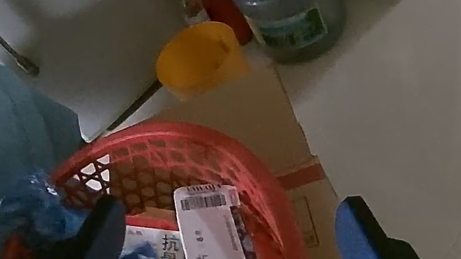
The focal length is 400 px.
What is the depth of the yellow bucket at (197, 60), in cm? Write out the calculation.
Physical span: about 19.4 cm
Edges: (156, 76), (238, 42)
Span in the image = sqrt((238 - 156)^2 + (76 - 42)^2) = 89 px
Distance = focal length * physical span / span in the image = 400 * 19.4 / 89 = 87.2 cm
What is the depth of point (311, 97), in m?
0.95
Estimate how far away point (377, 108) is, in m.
0.86
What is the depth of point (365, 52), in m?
0.96
